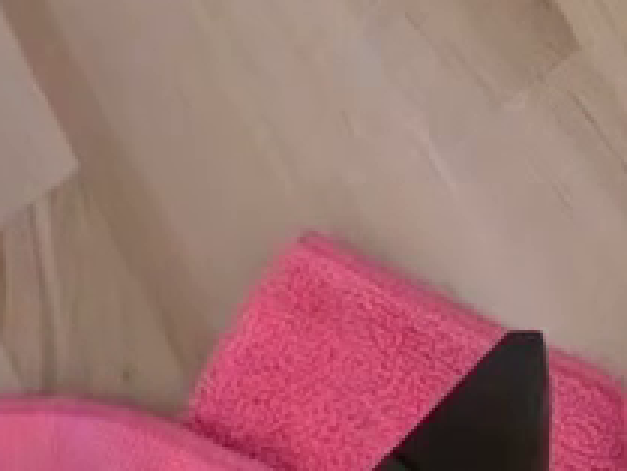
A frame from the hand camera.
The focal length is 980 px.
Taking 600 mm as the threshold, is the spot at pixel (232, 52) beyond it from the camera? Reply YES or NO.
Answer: NO
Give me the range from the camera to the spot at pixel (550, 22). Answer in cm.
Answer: 24.4 cm
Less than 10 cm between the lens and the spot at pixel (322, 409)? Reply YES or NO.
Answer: NO
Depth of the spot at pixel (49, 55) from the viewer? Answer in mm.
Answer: 308 mm
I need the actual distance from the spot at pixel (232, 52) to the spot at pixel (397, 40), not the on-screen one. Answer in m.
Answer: 0.049 m
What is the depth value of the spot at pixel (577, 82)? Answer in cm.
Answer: 23.9 cm
